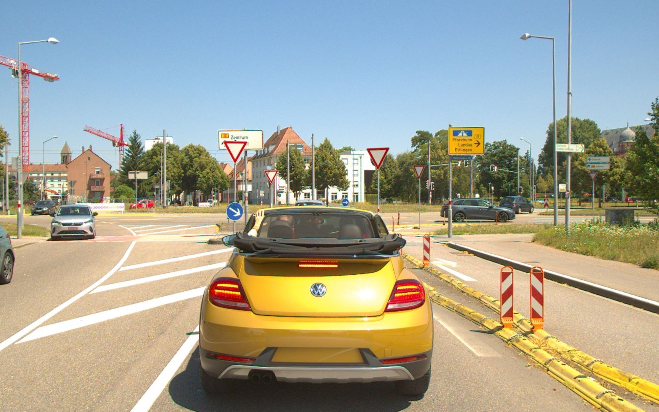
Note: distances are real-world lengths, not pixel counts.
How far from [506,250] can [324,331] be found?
14663 mm

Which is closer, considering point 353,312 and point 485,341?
point 353,312

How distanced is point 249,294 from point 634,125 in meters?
23.4

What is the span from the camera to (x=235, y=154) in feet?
69.5

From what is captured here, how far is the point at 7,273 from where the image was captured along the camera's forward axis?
12197mm

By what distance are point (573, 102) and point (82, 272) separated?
1625 centimetres

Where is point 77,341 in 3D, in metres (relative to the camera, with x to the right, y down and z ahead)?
(-2.79, 1.43, 6.86)

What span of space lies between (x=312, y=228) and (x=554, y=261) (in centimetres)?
1069

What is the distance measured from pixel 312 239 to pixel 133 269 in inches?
377

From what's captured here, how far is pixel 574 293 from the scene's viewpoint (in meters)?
10.7

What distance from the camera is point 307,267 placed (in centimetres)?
451

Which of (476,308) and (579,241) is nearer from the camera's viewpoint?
(476,308)

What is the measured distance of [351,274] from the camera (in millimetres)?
4502

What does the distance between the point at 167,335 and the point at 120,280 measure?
563 cm

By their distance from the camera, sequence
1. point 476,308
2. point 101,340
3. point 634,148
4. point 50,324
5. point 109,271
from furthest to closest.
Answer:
point 634,148, point 109,271, point 476,308, point 50,324, point 101,340

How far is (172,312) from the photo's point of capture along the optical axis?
8327 millimetres

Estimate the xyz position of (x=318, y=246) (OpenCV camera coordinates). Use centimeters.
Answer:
(-9, 30, 476)

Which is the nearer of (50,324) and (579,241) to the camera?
(50,324)

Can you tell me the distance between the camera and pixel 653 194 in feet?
79.1

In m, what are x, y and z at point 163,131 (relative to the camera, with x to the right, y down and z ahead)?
(-18.75, -7.99, 69.98)

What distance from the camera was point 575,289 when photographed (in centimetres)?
1122

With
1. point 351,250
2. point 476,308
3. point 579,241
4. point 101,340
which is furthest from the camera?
point 579,241

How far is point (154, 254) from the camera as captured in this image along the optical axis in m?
17.9
